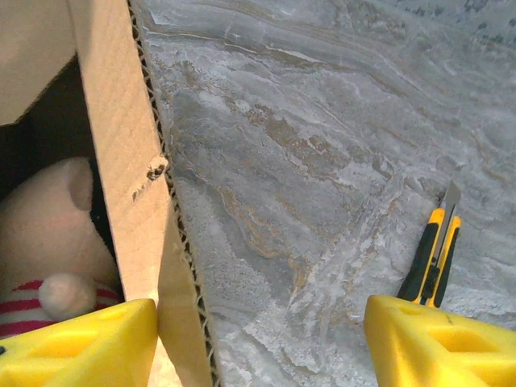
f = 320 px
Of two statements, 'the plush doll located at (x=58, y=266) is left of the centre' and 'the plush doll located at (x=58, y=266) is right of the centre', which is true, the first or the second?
The first
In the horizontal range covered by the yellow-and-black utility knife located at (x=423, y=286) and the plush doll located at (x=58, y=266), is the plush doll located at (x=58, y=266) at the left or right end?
Left
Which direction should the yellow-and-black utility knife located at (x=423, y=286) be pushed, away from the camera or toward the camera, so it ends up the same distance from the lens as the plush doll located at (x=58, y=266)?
Toward the camera
